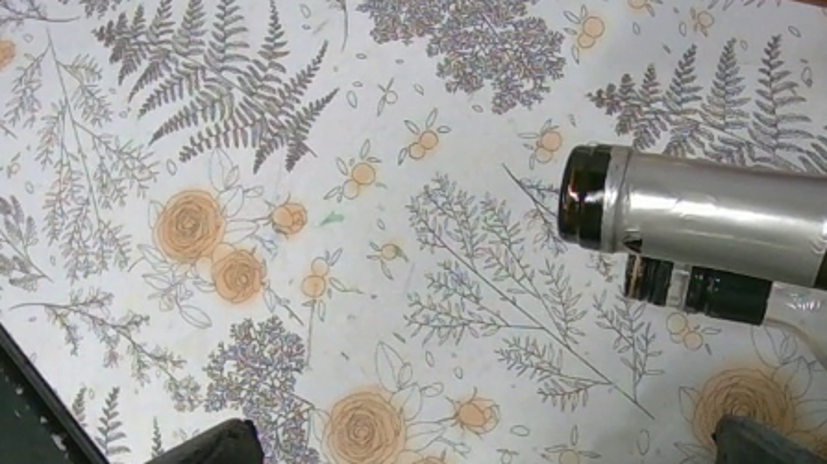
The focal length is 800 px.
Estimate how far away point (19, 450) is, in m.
0.419
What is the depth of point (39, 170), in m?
0.445
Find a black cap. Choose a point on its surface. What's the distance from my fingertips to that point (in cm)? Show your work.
Where the fingertips would meet: at (486, 434), depth ~ 14.9 cm
Black cap: at (589, 159), depth ~ 21.2 cm
Ahead = object depth - fingertip depth = 21.2 - 14.9 = 6.3 cm
Right of the fingertips ~ 2.7 cm
Down from the fingertips ~ -6.5 cm
Total distance = sqrt(ahead**2 + right**2 + down**2) = sqrt(6.3**2 + 2.7**2 + (-6.5)**2) = 9.4 cm
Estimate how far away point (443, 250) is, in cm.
38.5
